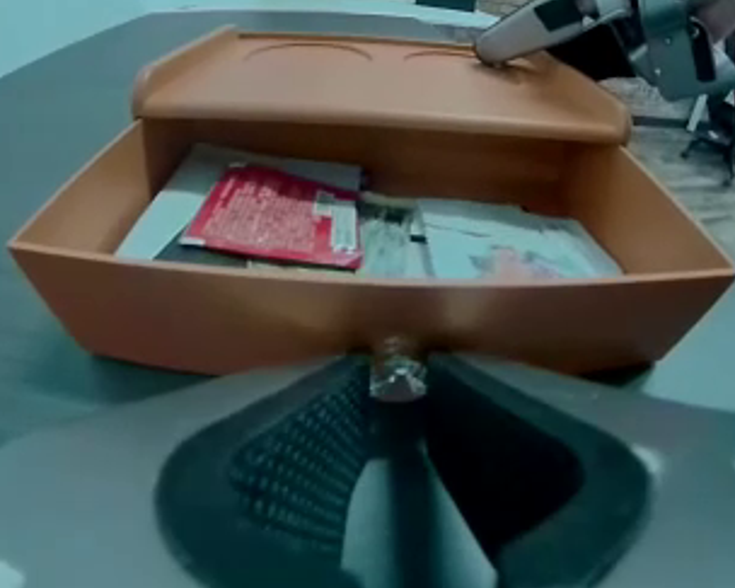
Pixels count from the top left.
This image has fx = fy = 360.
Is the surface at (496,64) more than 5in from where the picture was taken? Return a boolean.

true

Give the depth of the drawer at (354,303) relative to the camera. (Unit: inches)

Approximately 4.3in.

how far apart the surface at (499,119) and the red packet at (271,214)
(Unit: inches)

That's roughly 4.3in.

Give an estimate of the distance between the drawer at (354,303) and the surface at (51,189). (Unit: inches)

About 9.5in.

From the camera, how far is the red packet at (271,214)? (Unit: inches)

Roughly 5.7in.

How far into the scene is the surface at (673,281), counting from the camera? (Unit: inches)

Maybe 4.1in.

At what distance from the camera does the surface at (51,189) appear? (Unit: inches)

That's 8.1in.

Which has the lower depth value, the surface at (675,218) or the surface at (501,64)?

The surface at (675,218) is closer.

